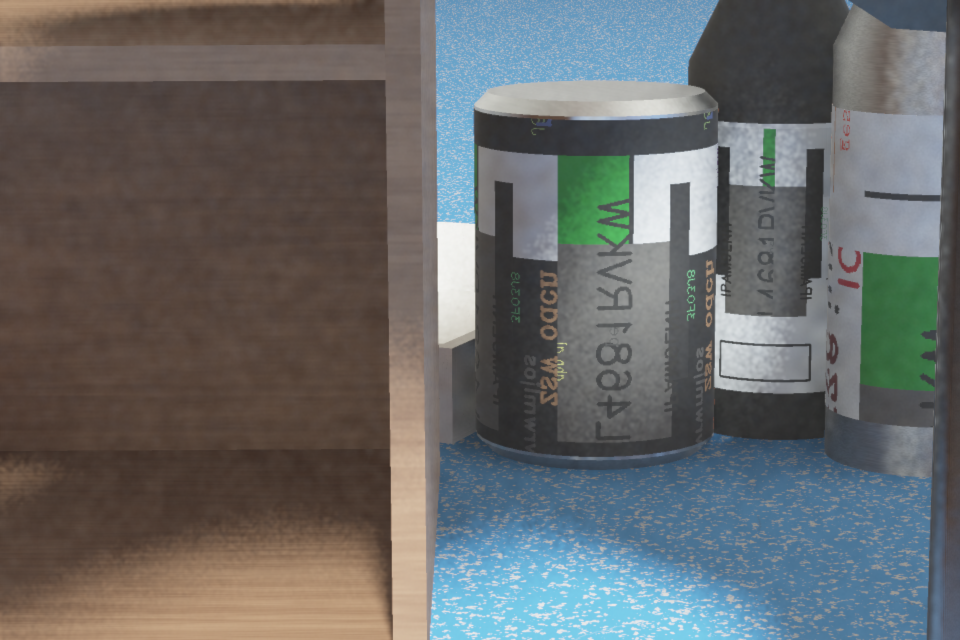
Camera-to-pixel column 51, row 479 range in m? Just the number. 0.66
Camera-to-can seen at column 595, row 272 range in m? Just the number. 0.68
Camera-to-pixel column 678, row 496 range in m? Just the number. 0.67
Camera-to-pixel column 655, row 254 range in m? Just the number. 0.69
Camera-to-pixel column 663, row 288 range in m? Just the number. 0.69
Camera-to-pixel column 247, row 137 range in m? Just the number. 0.68
